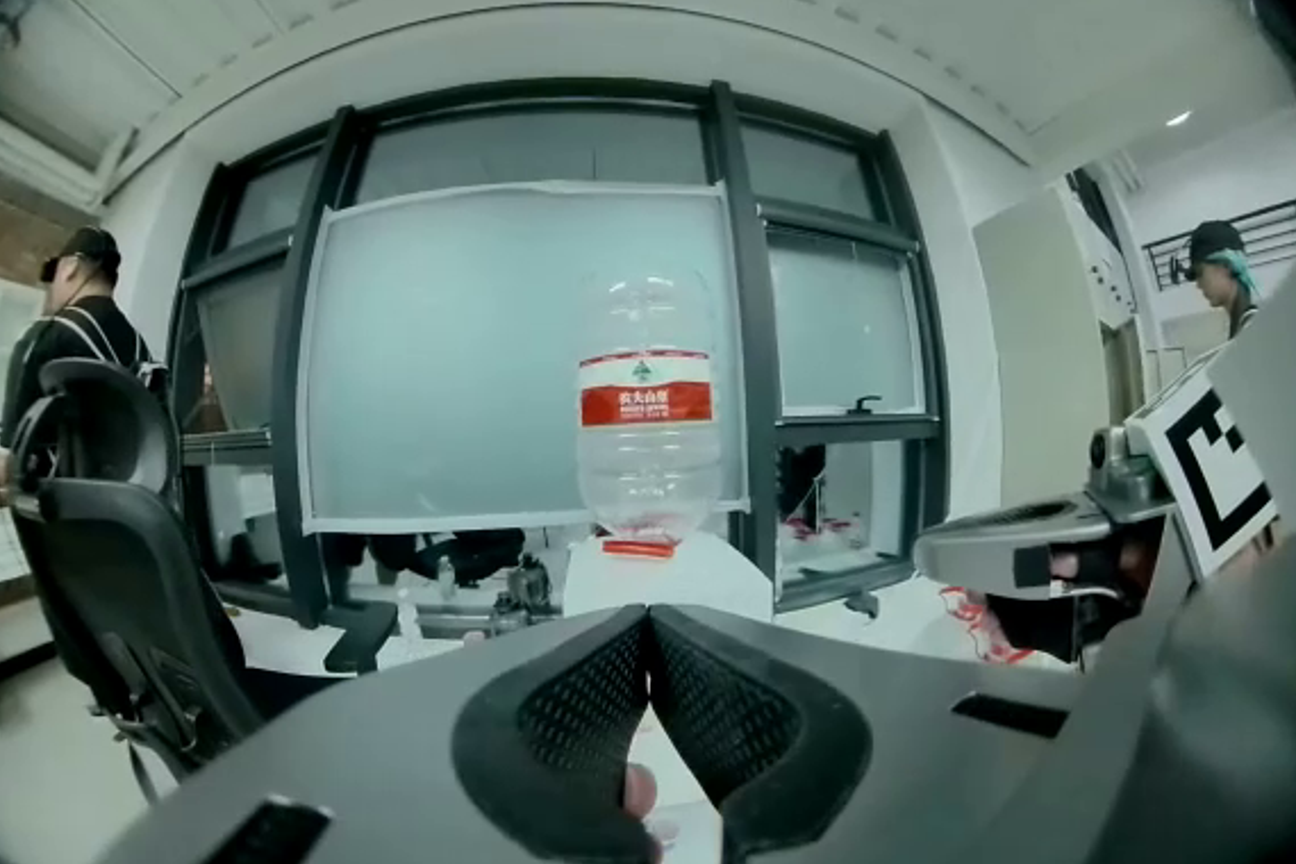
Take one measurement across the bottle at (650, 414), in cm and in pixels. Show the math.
Physical size: about 20.0 cm
Edges: (579, 419), (717, 411)
Apparent size = sqrt((717 - 579)^2 + (419 - 411)^2) = 138 px
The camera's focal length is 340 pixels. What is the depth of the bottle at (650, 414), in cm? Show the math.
Distance from the camera = focal length * physical size / apparent size = 340 * 20.0 / 138 = 49.3 cm
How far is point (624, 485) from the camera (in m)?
0.48
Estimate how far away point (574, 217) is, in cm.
106.3
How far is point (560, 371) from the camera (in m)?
1.07
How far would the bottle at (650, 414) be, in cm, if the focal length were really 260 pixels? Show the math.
Distance from the camera = focal length * physical size / apparent size = 260 * 20.0 / 138 = 37.7 cm
